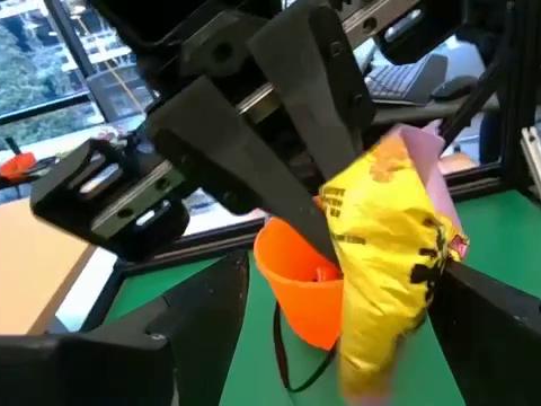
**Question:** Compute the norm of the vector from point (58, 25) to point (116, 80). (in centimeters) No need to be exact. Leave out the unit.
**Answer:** 60

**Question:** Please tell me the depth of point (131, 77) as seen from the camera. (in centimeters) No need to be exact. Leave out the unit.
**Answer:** 287

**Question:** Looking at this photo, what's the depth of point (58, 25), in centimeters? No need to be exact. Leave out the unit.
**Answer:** 287

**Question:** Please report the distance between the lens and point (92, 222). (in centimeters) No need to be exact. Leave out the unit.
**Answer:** 15

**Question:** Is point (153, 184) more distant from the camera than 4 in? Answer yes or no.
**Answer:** Yes

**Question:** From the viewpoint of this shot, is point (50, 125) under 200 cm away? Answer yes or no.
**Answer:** No

